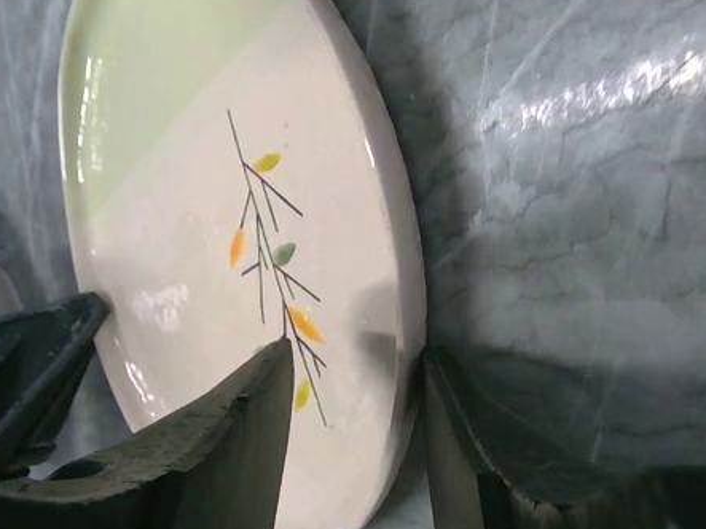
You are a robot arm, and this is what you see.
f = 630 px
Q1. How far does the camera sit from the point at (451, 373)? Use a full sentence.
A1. The distance between the lens and the point at (451, 373) is 11.9 cm.

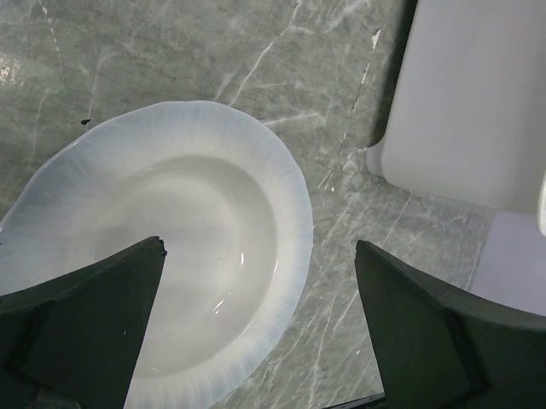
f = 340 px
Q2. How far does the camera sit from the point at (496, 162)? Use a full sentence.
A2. The distance between the lens and the point at (496, 162) is 26.2 cm.

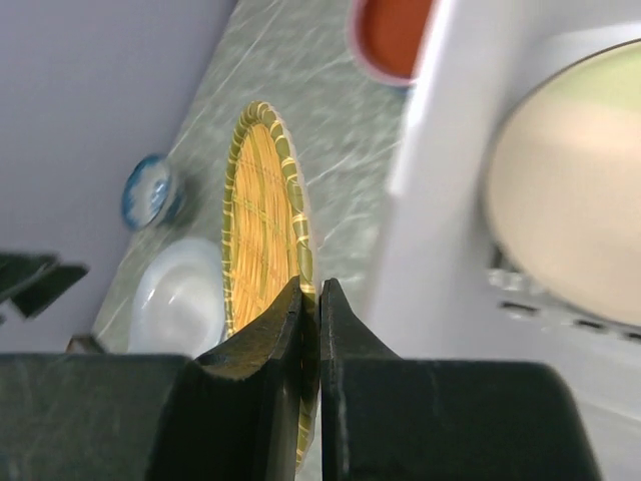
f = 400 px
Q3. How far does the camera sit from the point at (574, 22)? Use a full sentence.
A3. The distance between the lens and the point at (574, 22) is 33.1 cm.

